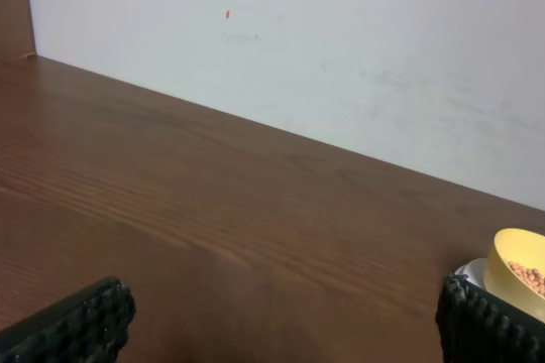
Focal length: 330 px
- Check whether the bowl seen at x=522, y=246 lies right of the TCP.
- Yes
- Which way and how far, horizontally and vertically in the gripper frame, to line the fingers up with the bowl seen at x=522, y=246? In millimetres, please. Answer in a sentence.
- Move 248 mm right and 140 mm down.
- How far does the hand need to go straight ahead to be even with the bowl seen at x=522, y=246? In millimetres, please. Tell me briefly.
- Around 208 mm forward.
